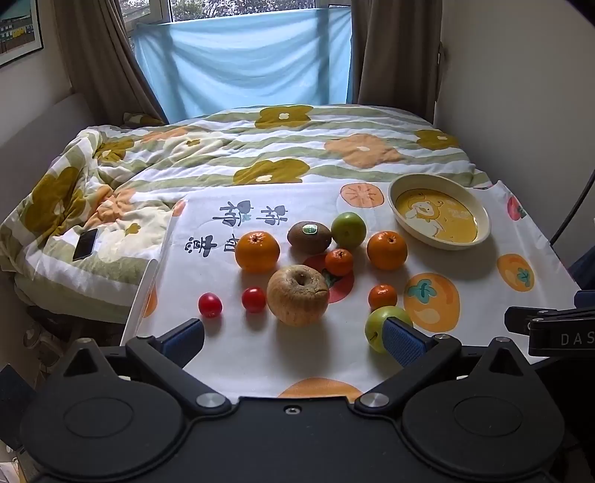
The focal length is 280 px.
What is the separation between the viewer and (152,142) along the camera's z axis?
1.088 m

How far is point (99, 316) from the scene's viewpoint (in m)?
0.688

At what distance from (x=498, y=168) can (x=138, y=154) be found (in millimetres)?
1622

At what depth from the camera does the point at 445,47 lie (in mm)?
1024

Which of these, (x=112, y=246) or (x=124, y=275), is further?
(x=112, y=246)

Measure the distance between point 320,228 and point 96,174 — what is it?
1.024 m

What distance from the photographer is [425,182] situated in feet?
1.631

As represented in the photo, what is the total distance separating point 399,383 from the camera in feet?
0.220

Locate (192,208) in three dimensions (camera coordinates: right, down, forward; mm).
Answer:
(-192, -94, 501)

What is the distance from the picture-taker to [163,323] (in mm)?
342

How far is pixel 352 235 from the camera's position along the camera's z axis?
0.389m

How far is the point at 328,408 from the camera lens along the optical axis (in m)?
0.060

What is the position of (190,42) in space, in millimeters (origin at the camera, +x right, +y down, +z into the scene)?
(-604, -1281, 1187)

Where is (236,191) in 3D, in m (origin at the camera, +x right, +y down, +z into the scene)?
(-0.111, -0.133, 0.531)

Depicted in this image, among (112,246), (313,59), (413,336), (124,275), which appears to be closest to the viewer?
(413,336)

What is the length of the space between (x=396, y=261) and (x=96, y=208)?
1.025m

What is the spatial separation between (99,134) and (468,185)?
1.533 m

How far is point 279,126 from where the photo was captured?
1168 millimetres

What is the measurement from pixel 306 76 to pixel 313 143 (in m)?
0.780

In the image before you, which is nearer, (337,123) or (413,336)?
(413,336)

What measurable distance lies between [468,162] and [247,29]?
4.507 feet

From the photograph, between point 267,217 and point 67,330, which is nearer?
point 267,217

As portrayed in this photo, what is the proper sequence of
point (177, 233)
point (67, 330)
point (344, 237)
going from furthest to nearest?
1. point (67, 330)
2. point (177, 233)
3. point (344, 237)
